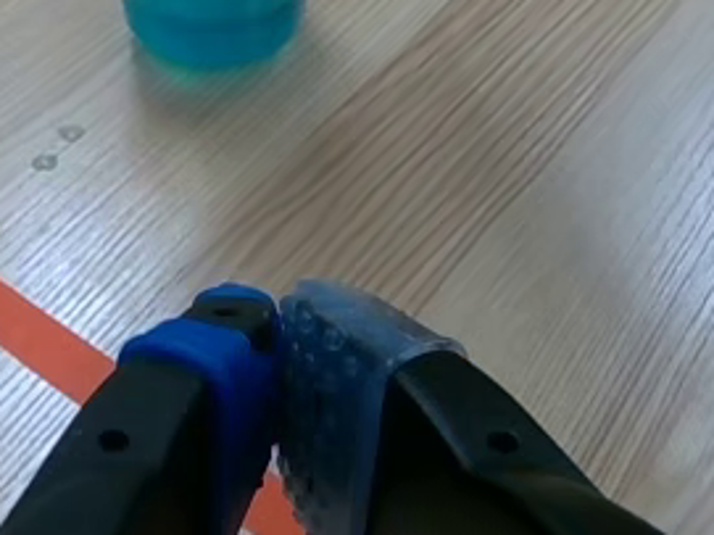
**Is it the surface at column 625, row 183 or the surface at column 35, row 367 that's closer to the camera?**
The surface at column 35, row 367.

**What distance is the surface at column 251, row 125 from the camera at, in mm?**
415 mm.

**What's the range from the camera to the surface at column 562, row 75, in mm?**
449 mm.

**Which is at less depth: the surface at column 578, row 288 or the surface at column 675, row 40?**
The surface at column 578, row 288.

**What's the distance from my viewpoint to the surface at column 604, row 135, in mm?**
429 mm.

